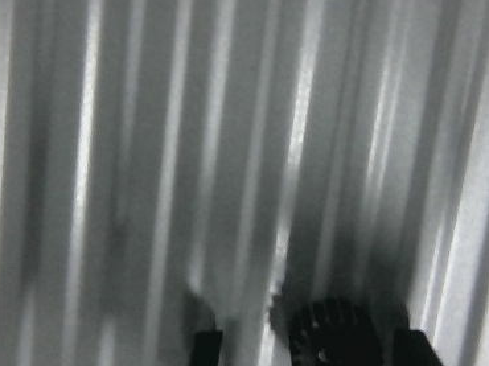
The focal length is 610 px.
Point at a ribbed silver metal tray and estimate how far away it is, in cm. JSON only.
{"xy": [231, 75], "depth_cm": 14.4}
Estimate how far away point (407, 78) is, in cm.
14.5
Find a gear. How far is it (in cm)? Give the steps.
Position in the image: (335, 346)
Endpoints: (292, 360), (377, 337)
Size in the image = sqrt((377 - 292)^2 + (360 - 337)^2) = 88 px
Real size: about 2.1 cm
Depth = focal length * real size / size in the image = 610 * 2.1 / 88 = 14.6 cm
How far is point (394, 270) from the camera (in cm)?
15.3
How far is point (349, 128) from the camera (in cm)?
14.7
